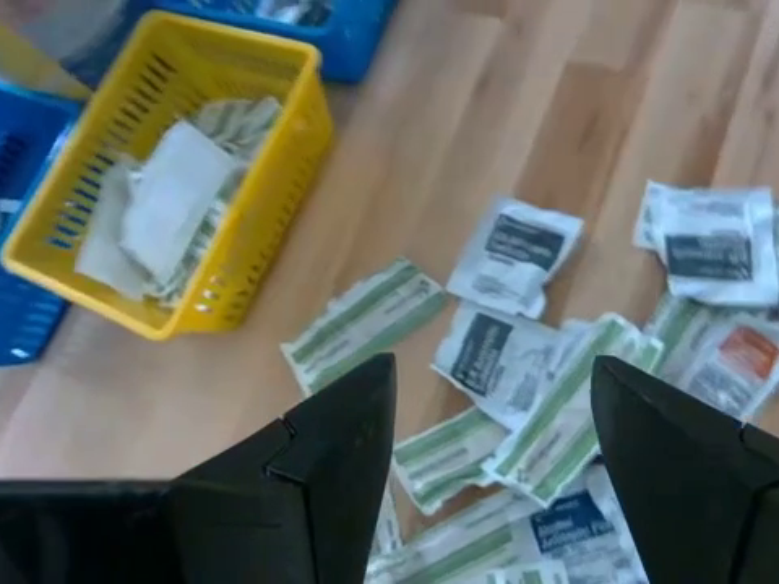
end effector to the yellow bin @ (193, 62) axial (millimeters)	227
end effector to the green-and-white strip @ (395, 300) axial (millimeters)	148
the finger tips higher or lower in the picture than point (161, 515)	higher
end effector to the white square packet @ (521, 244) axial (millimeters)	152
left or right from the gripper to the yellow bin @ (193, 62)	left
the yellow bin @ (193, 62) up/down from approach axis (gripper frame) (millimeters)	up: 79
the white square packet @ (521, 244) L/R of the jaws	right
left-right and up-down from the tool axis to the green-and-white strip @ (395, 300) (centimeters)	left: 3.9 / down: 3.6
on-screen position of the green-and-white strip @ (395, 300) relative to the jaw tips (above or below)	above
